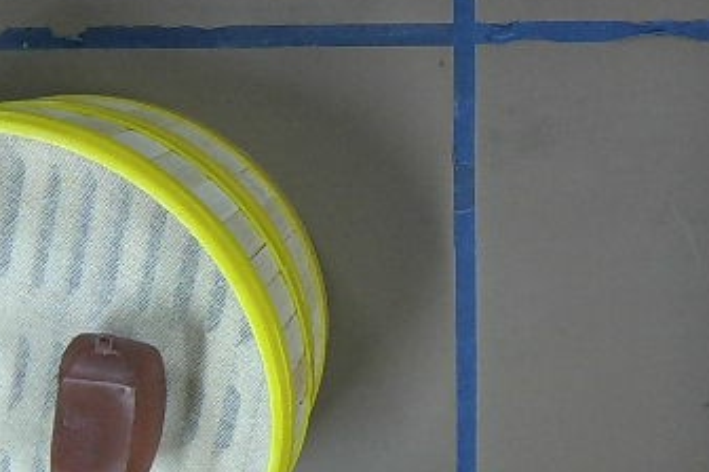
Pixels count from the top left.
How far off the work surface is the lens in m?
~0.469 m
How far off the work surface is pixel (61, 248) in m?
~0.084 m
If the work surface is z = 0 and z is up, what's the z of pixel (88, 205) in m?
~0.085 m
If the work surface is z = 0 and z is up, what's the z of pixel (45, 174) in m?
~0.085 m
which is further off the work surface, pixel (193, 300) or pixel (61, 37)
pixel (193, 300)
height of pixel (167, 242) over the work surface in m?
~0.086 m
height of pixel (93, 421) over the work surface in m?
~0.107 m
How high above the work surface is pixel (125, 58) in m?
~0.000 m
